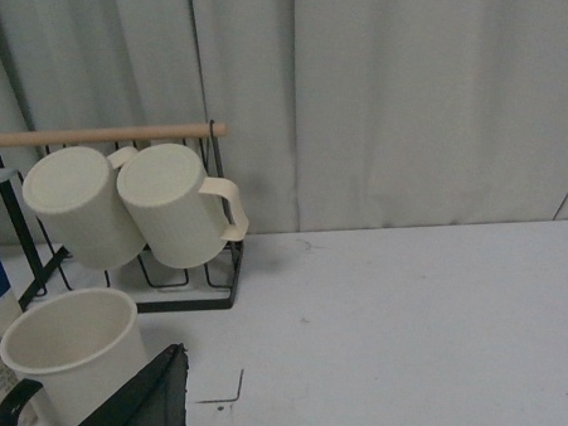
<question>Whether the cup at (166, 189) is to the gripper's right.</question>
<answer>No</answer>
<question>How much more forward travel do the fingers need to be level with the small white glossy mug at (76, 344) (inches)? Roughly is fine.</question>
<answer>~9 inches</answer>
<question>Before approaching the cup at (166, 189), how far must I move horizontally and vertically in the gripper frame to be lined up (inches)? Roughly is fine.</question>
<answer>6 inches to the left / 4 inches down</answer>
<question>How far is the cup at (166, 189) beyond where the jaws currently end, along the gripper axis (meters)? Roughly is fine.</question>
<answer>~0.31 meters</answer>
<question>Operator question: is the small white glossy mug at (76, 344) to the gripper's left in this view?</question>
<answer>Yes</answer>
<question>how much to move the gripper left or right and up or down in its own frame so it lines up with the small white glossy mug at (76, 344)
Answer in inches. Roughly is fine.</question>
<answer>9 inches to the left / 9 inches down</answer>
